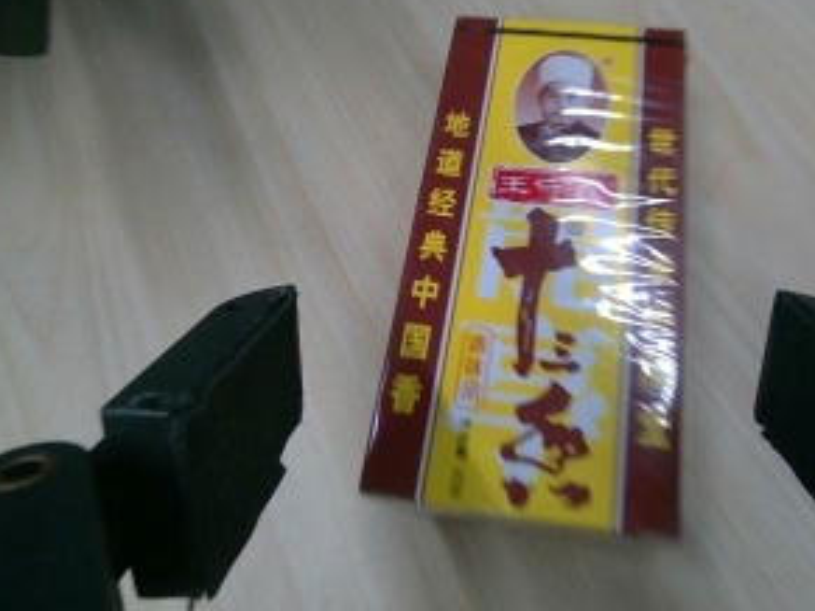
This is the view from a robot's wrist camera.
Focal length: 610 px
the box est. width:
57 millimeters
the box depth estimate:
115 millimeters
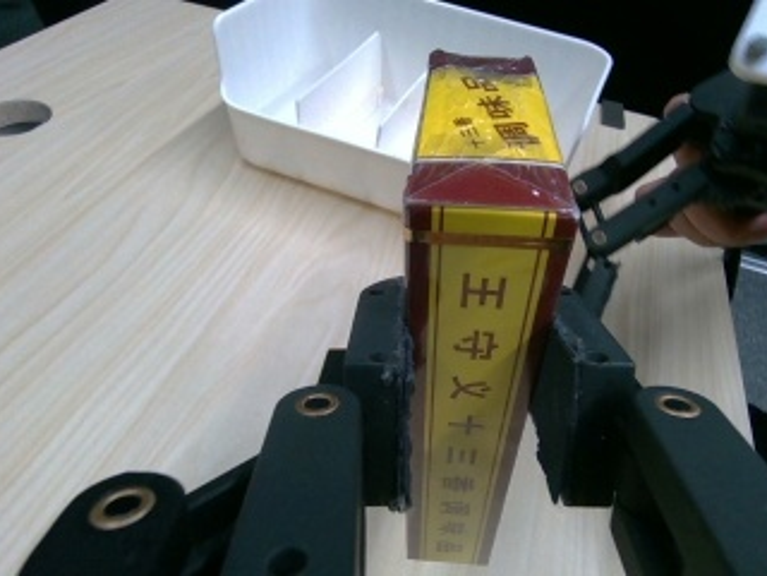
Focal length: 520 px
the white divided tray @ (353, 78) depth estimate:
376 millimeters
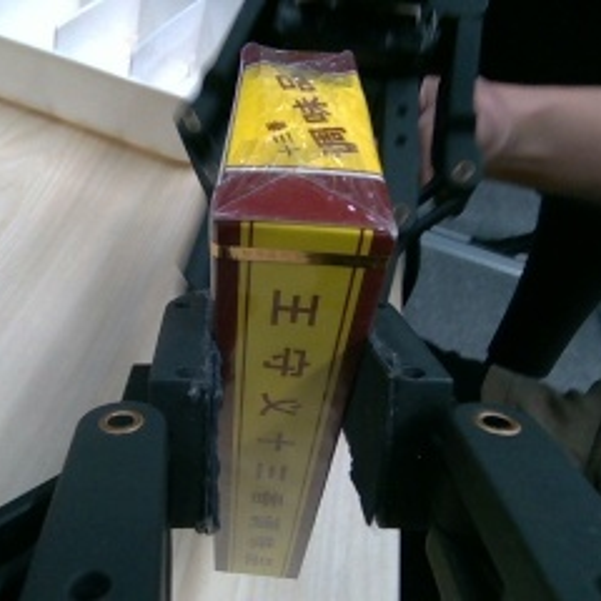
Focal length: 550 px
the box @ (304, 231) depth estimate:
71 millimeters
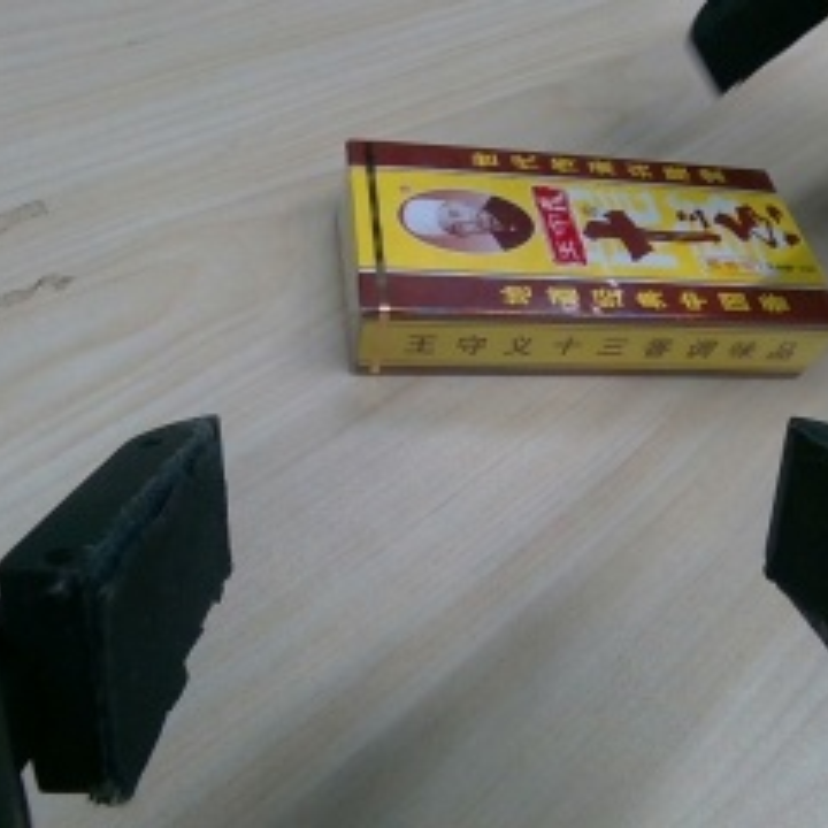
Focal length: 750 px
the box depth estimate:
177 millimeters
